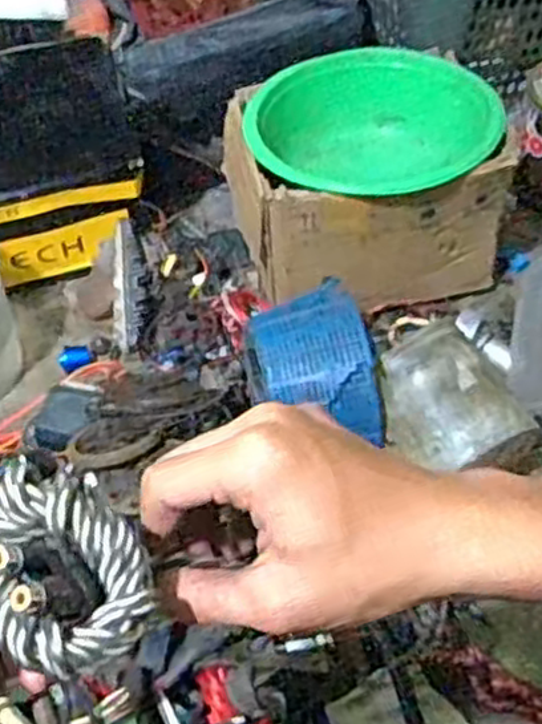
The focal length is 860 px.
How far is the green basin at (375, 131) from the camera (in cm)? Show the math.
Edge pixels: (242, 123), (507, 123)
Real size: about 31.4 cm
Apparent size = 507 - 242 = 265 px
Distance = focal length * real size / apparent size = 860 * 31.4 / 265 = 101.9 cm
